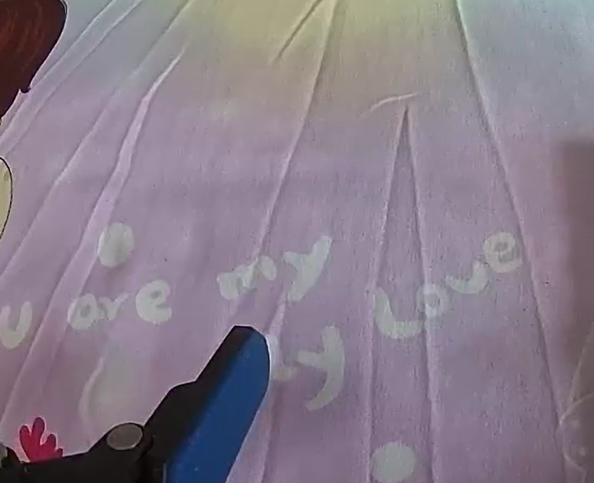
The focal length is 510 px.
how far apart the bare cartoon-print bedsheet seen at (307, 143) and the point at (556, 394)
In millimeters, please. The Euclidean distance from the bare cartoon-print bedsheet seen at (307, 143) to the point at (556, 394) measures 130 millimeters.
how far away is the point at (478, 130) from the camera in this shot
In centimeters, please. In this image, the depth of the point at (478, 130) is roughly 18.4 centimeters.
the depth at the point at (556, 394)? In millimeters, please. The z-distance from the camera to the point at (556, 394) is 145 millimeters.
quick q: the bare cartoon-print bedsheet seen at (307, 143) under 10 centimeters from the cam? no
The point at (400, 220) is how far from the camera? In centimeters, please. Seen from the camera, the point at (400, 220) lies at a depth of 17.8 centimeters.
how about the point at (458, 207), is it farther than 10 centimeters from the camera yes
